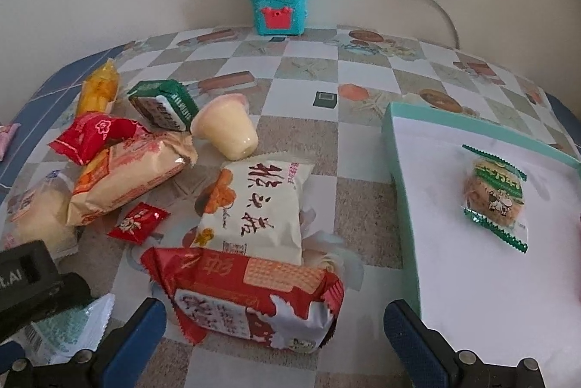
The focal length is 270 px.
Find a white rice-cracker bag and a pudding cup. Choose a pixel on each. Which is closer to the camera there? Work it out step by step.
White rice-cracker bag: at (255, 212), depth: about 14.5 cm
Pudding cup: at (225, 126), depth: about 17.0 cm
Compare the depths: 14.5 < 17.0
Closer: white rice-cracker bag
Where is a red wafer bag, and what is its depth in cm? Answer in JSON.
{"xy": [251, 298], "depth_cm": 9.7}
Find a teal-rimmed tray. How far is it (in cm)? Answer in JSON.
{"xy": [402, 195], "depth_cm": 13.8}
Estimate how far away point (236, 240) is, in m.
0.14
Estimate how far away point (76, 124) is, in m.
0.16
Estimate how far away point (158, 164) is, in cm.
15.1
